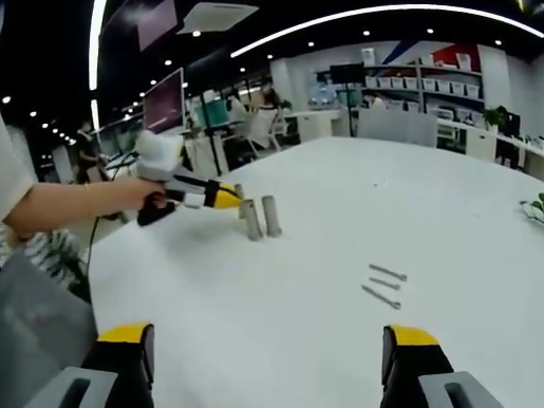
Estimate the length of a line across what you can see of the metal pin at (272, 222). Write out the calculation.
True span: about 6.8 cm
Endpoints: (268, 196), (275, 237)
Span in the image = sqrt((275 - 268)^2 + (237 - 196)^2) = 42 px
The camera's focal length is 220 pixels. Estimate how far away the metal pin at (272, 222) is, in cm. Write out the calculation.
Depth = focal length * true span / span in the image = 220 * 6.8 / 42 = 35.6 cm
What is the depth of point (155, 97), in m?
0.74
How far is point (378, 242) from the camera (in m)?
0.29
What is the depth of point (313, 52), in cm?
432.8
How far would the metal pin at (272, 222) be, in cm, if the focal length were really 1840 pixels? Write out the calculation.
Depth = focal length * true span / span in the image = 1840 * 6.8 / 42 = 297.9 cm
